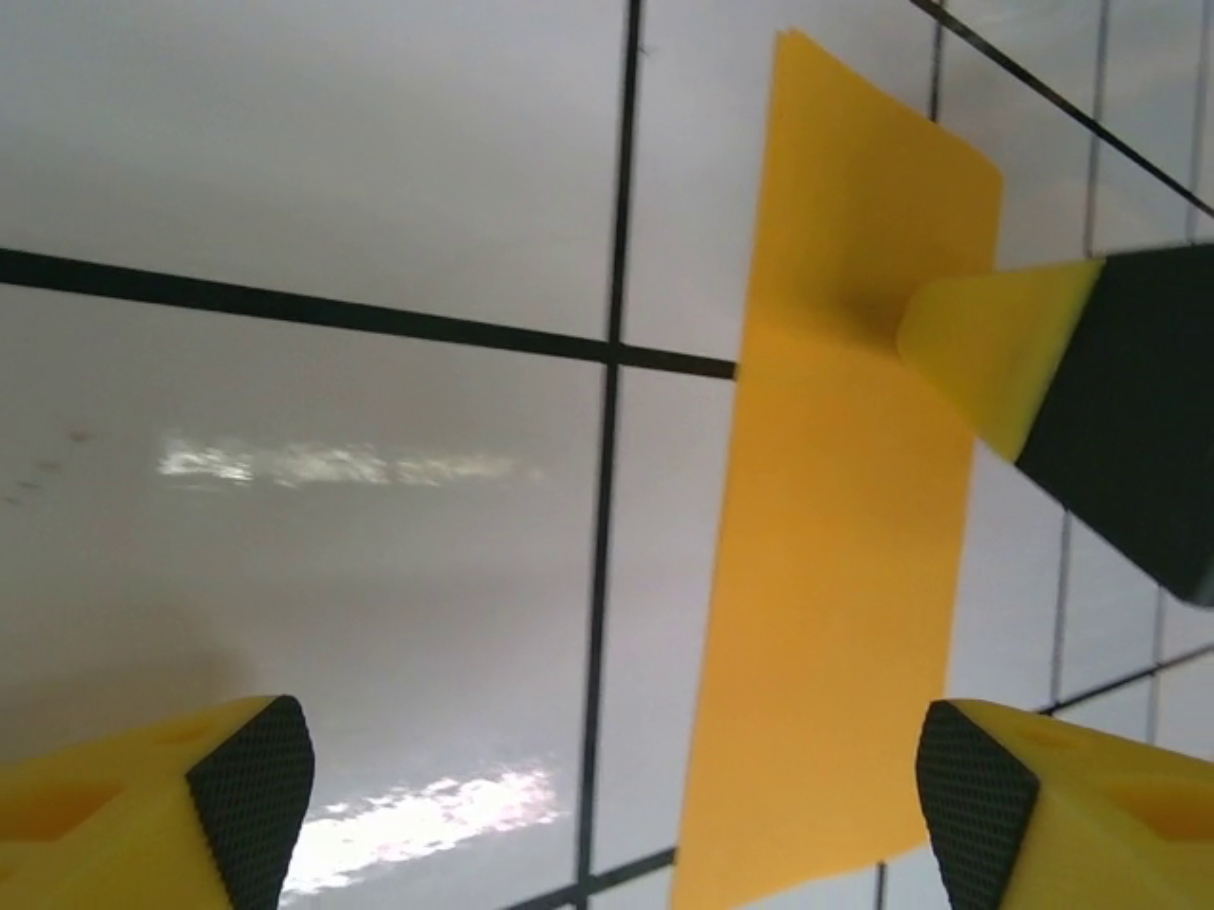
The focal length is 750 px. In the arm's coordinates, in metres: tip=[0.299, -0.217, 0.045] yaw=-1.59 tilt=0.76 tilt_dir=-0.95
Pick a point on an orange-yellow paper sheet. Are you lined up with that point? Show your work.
Orange-yellow paper sheet: pixel (848, 455)
Going straight down, the gripper lands at: (475, 660)
Offset right in the image ~ 0.099 m
Offset up in the image ~ 0.032 m
Image right, in the arm's axes = (cos(yaw), sin(yaw)) = (cos(-1.59), sin(-1.59)) = (-0.019, -1.000)
Image up, in the arm's axes = (-sin(yaw), cos(yaw)) = (1.000, -0.019)
Move = offset right * image right + offset up * image up = 0.099 * (-0.019, -1.000) + 0.032 * (1.000, -0.019) = (0.030, -0.100) m
New position = tip + move = (0.299, -0.217) + (0.030, -0.100) = (0.329, -0.317) m
Distance to move = sqrt(0.030**2 + (-0.100)**2) = 0.104 m
Lined up (within 0.02 m)? 0.104 >= 0.02, so no
